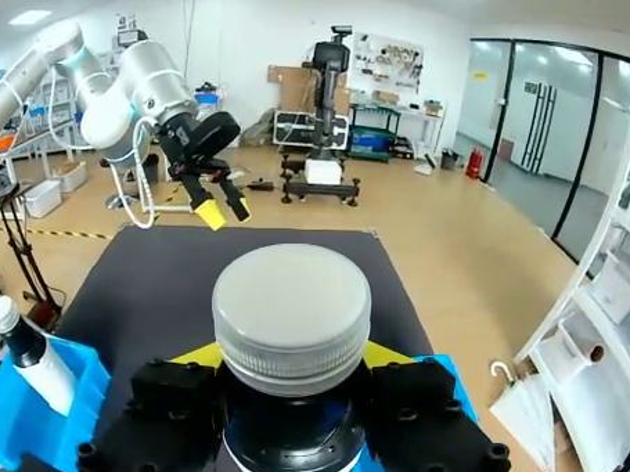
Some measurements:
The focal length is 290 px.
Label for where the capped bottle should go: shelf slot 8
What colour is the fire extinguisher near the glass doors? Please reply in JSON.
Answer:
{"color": "red"}
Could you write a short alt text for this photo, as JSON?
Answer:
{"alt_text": "A gripper holds a dark bottle with a pale screw cap above a black table, with a white robot arm and a lab in the background."}
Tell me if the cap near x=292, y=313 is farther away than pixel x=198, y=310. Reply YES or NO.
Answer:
NO
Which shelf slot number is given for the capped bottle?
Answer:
The capped bottle should go in shelf slot 8.
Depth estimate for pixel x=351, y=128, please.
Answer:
3.77 m
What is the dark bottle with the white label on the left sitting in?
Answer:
It is sitting in a blue bin.
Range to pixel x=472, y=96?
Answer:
3.90 m
